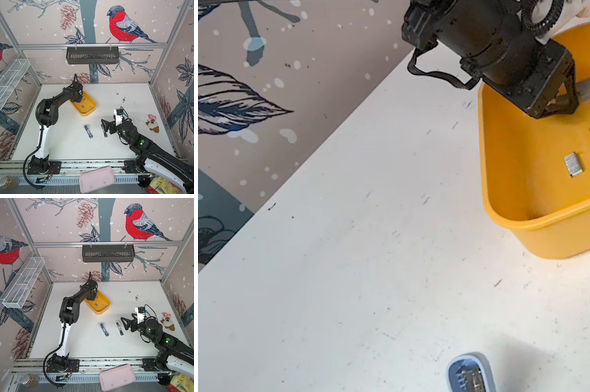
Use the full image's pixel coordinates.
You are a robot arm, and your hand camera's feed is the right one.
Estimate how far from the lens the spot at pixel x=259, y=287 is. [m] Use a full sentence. The range from the camera to the spot at pixel x=259, y=287 is 0.611 meters.
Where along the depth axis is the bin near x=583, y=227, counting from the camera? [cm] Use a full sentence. The bin near x=583, y=227 has a depth from the camera of 32.7 centimeters.
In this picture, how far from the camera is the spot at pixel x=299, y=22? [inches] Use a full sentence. In this image, the depth of the spot at pixel x=299, y=22 is roughly 31.6 inches.
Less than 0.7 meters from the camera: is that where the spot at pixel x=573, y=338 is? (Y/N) Y
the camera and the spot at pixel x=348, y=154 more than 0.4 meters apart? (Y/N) Y
